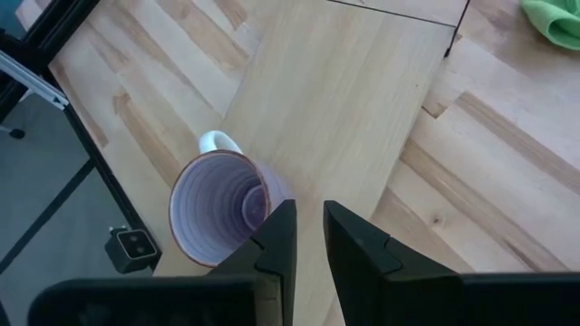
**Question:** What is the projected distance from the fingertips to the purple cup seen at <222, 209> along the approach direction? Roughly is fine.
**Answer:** 0.15 m

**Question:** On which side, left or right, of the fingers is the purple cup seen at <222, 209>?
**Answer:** left

